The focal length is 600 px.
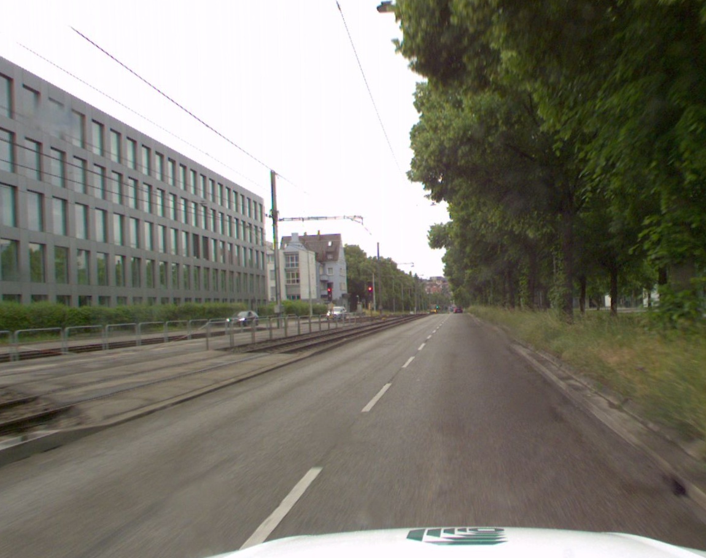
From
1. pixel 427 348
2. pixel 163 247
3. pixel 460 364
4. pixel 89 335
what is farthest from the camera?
pixel 163 247

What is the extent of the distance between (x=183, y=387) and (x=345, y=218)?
30209 millimetres

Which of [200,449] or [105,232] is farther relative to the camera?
[105,232]

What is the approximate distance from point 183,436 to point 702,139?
7665 mm

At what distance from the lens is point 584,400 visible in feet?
26.4

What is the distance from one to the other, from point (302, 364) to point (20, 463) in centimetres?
982

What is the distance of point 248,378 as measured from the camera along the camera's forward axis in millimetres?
13143

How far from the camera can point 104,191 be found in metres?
53.3

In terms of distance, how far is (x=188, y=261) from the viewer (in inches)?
2648

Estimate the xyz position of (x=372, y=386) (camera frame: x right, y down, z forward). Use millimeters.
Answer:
(428, 1954, 10921)

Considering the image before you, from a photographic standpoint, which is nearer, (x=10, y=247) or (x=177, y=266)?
(x=10, y=247)

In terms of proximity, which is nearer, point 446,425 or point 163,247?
point 446,425

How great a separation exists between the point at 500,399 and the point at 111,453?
16.8ft

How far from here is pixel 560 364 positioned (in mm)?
11687

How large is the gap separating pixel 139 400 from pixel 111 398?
603mm

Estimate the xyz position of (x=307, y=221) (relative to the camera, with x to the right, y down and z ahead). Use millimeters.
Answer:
(-2704, -3793, 41624)

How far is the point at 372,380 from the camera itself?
11812 mm

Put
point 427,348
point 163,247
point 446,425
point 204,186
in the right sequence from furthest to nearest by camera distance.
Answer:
point 204,186 > point 163,247 > point 427,348 > point 446,425

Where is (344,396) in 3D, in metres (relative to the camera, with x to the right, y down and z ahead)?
(-0.06, 1.90, 9.79)

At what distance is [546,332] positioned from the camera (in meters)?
15.0

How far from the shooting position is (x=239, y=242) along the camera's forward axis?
82700 mm

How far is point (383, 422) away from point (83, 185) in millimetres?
49092

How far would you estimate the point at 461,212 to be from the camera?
3022cm
